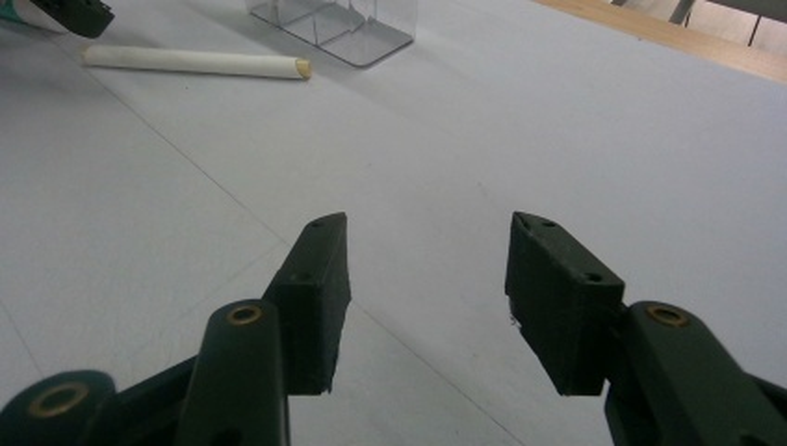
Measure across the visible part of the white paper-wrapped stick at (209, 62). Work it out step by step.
True size ~ 14.5 cm
Opposite edges: (82, 55), (310, 69)
Size in pixels = sqrt((310 - 82)**2 + (69 - 55)**2) = 228 px
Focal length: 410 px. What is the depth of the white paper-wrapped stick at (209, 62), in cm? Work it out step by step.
Depth = focal length * true size / size in pixels = 410 * 14.5 / 228 = 26.1 cm
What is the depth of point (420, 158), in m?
0.212
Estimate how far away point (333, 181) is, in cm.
20.0
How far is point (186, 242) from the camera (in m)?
0.175
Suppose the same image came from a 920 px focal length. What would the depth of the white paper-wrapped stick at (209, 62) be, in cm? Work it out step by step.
Depth = focal length * true size / size in pixels = 920 * 14.5 / 228 = 58.5 cm
